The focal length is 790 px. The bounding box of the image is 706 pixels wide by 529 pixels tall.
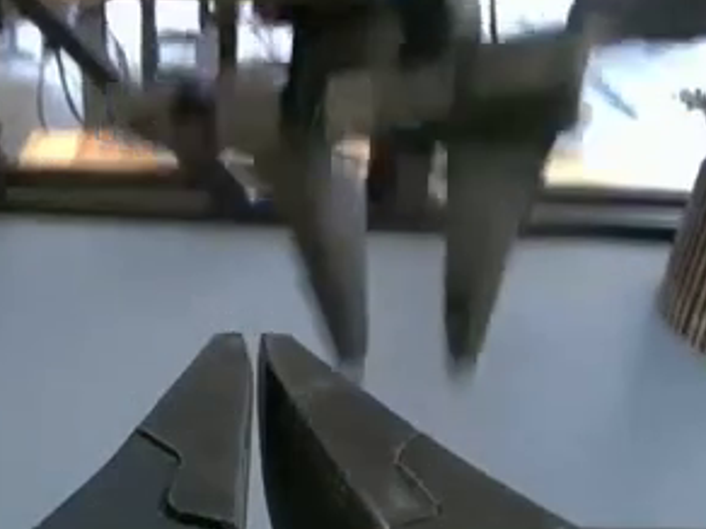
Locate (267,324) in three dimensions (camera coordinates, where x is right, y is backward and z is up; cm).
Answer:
(-5.9, -54.2, -4.1)

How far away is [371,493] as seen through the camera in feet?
0.22

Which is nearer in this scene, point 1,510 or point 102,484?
point 102,484

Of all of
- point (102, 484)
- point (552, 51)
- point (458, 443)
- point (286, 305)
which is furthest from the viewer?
point (286, 305)

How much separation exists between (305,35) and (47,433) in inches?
11.99

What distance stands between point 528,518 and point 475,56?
0.17m

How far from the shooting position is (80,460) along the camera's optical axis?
1.367 feet

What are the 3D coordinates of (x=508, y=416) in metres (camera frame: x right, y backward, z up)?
(0.088, -0.495, -0.089)

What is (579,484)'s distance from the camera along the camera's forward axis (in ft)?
1.50

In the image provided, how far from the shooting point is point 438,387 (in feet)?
1.68

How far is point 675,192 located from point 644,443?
0.31m

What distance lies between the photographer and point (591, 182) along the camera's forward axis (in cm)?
73.8

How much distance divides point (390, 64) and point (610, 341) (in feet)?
1.29

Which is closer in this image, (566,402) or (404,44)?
(404,44)

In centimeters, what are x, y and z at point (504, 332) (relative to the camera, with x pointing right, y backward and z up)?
(9.7, -56.7, -4.5)

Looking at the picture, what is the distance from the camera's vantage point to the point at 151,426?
7.6cm

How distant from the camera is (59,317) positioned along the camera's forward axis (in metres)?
0.52

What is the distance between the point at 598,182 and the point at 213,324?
0.38m

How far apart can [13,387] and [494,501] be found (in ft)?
1.47

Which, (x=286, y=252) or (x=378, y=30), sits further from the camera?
(x=286, y=252)

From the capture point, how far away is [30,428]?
0.43 meters

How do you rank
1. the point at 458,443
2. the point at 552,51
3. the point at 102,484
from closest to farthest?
the point at 102,484 → the point at 552,51 → the point at 458,443

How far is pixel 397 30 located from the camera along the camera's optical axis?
8.79 inches
